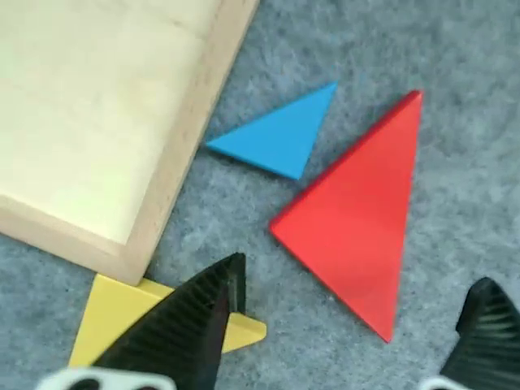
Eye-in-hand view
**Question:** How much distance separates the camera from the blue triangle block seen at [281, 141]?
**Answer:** 122 millimetres

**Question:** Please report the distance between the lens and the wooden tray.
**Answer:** 125 millimetres

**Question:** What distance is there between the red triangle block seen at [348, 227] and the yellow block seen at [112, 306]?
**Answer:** 92 millimetres

